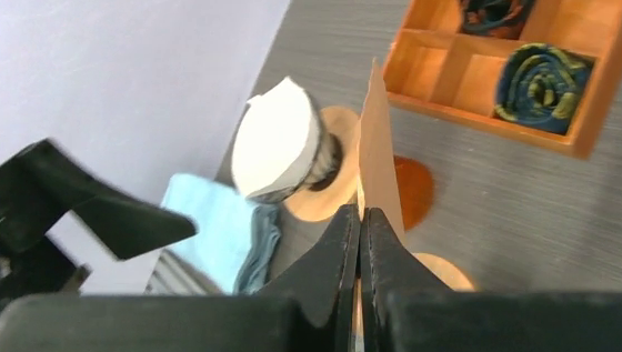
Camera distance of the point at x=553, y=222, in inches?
17.0
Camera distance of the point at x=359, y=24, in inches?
28.3
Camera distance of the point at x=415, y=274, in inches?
3.5
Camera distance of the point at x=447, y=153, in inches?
21.3
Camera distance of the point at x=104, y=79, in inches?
31.6
